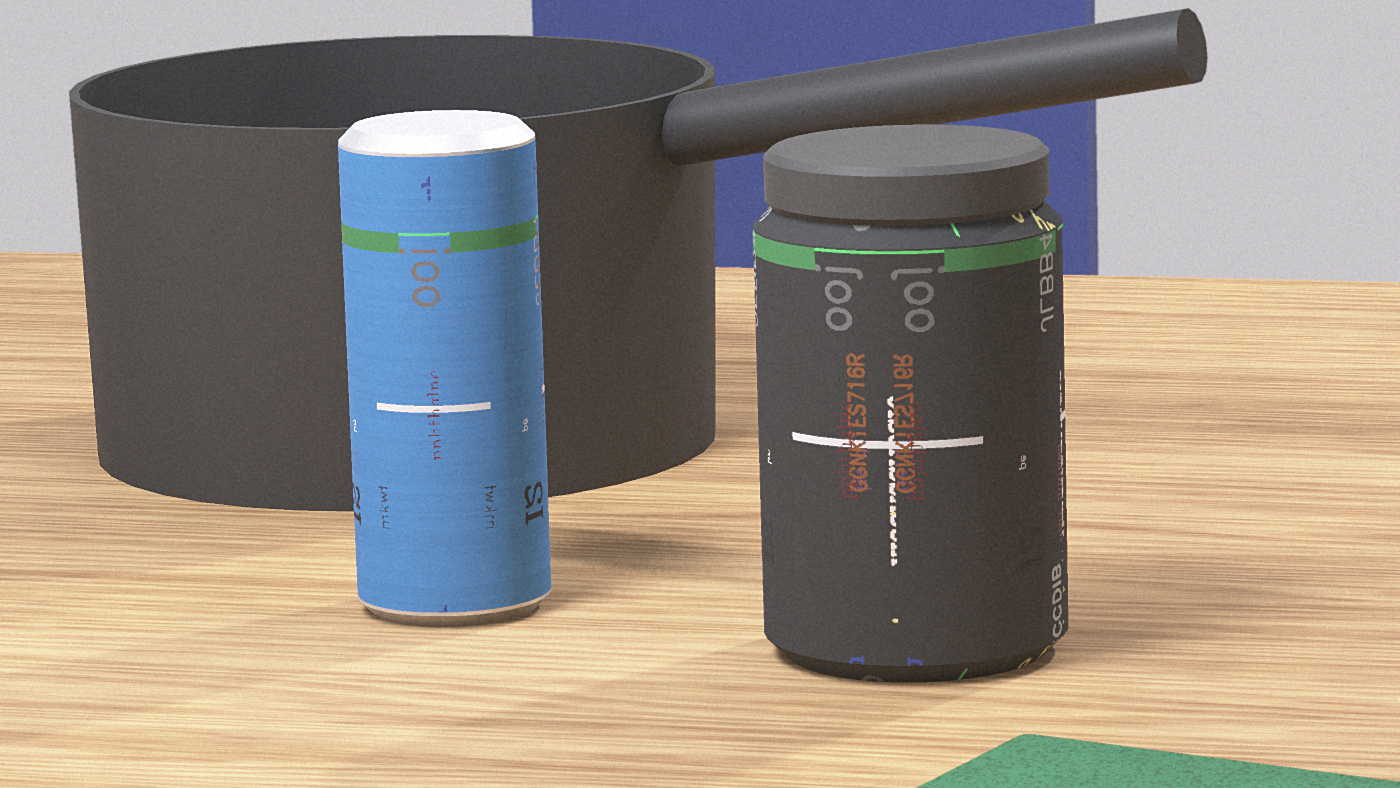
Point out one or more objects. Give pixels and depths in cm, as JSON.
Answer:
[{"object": "can", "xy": [445, 366], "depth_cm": 140.8}]

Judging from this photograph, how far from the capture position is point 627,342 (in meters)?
1.587

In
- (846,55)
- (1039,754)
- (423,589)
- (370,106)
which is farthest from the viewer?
(846,55)

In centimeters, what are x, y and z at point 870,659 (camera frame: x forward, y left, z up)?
(134.9, -4.4, -6.8)

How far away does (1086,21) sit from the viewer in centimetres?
458.0

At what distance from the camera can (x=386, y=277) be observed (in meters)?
1.406

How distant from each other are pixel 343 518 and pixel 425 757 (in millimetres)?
268

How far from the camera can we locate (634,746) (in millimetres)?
1302

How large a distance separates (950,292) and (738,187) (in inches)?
132.59

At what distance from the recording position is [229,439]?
1.575m

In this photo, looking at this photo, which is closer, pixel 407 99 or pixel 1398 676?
pixel 1398 676

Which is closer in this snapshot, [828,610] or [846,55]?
[828,610]

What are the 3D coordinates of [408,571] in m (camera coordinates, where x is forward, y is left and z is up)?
(1.421, 0.078, -0.048)

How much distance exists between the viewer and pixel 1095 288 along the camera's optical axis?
6.181 ft

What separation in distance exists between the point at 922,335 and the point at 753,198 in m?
3.365

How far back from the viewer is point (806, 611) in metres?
1.357

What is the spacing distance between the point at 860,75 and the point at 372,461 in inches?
8.74

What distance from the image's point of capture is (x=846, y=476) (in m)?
1.342
